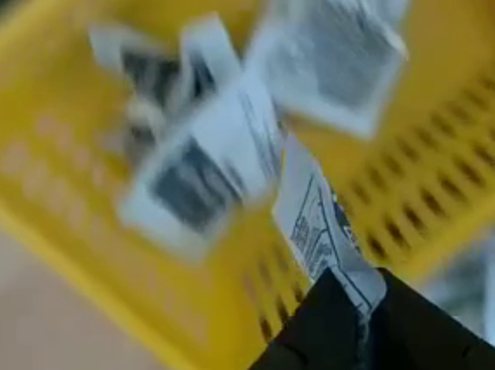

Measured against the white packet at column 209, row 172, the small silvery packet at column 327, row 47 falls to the right in the image.
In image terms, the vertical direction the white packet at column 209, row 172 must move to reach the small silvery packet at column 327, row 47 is up.
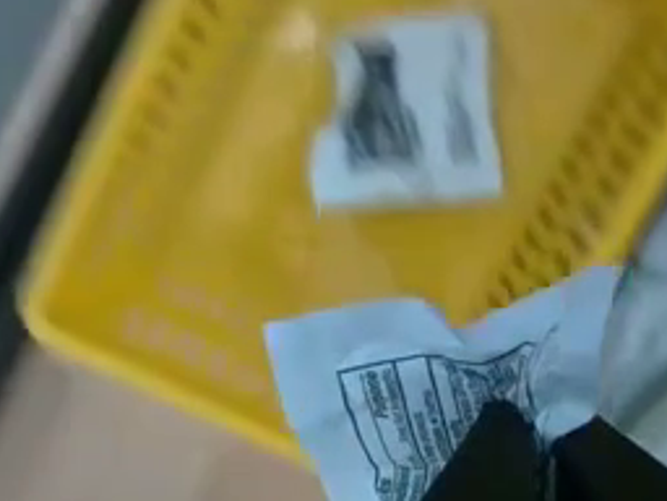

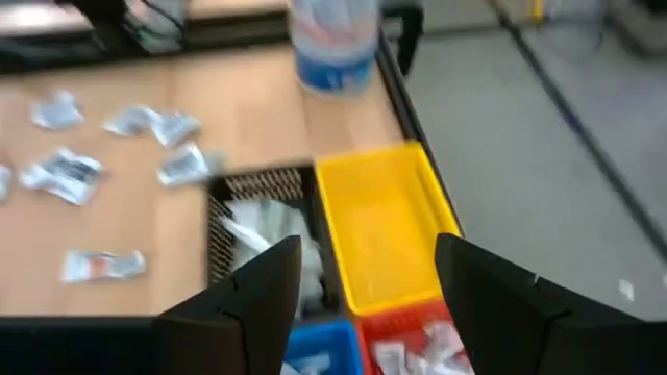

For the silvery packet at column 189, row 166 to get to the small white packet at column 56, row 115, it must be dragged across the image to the left.
